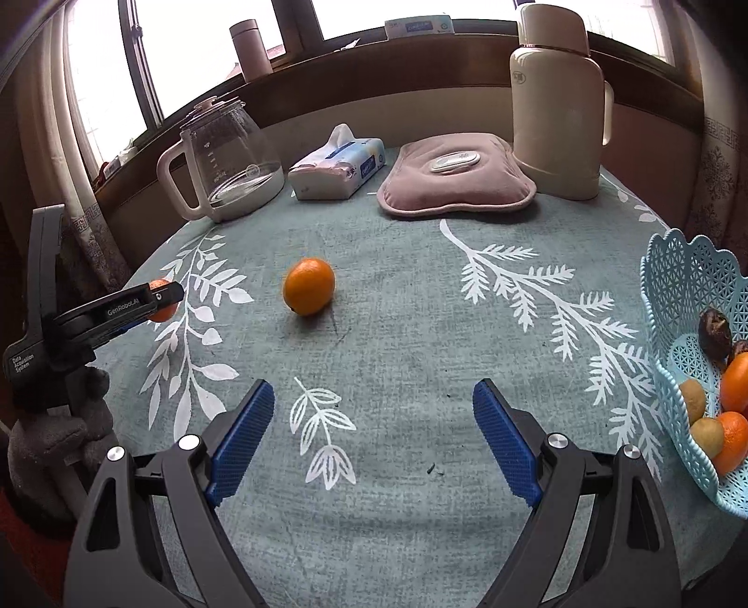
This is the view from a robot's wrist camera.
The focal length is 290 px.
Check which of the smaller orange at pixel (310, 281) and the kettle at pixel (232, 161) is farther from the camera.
the kettle
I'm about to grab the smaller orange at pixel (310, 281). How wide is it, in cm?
4.3 cm
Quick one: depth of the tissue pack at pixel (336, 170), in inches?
12.9 in
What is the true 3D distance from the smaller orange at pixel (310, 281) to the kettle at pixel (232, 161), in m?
0.332 m
